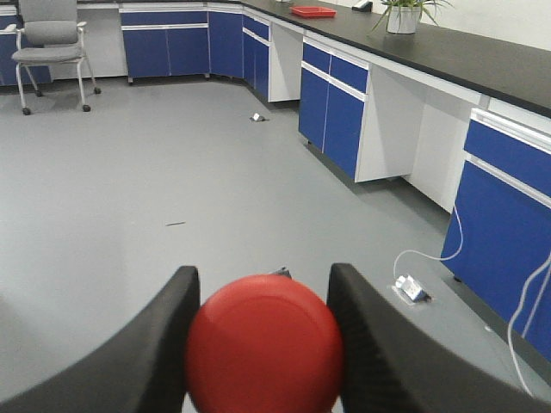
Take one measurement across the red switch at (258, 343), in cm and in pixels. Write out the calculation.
Physical size: about 3.7 cm
Edge pixels: (188, 343), (342, 343)
Size in pixels = 342 - 188 = 154 px
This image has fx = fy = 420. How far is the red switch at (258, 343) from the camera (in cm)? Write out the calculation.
Distance from the camera = focal length * physical size / size in pixels = 420 * 3.7 / 154 = 10.1 cm
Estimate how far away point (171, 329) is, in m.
0.09
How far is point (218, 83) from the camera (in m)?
4.24
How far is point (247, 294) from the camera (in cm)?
10.6
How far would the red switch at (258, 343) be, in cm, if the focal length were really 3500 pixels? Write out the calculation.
Distance from the camera = focal length * physical size / size in pixels = 3500 * 3.7 / 154 = 84.1 cm
